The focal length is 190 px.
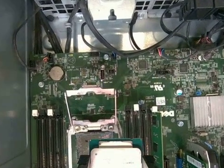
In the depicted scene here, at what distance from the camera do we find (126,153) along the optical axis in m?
0.15

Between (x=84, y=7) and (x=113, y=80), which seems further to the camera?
(x=113, y=80)

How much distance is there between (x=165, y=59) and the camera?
269 mm

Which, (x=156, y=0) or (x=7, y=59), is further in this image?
(x=156, y=0)

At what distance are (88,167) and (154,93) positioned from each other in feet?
0.52

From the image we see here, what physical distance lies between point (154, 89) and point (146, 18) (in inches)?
4.44

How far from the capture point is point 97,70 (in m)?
0.27

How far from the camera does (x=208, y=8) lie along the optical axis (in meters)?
0.20

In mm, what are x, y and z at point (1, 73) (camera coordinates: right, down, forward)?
(-120, -12, 196)

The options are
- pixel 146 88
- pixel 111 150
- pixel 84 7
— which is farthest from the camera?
pixel 146 88

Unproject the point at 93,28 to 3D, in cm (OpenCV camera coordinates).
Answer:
(-2.1, -6.1, 20.6)

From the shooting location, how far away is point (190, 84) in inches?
10.46

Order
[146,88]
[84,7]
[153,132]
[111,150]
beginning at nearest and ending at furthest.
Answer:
[111,150], [84,7], [153,132], [146,88]

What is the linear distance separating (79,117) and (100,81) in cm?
5.8

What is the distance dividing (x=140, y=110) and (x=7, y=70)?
17.2cm

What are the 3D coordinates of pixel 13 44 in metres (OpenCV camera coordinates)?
(-0.122, -0.049, 0.225)

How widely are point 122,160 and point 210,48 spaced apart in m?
0.21

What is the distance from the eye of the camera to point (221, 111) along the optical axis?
0.821ft

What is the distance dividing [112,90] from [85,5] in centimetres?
11.6

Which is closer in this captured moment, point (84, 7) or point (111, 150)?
point (111, 150)

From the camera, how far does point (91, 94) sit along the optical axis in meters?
0.26

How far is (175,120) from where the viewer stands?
26.0 centimetres

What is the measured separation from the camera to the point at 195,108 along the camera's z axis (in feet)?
0.82
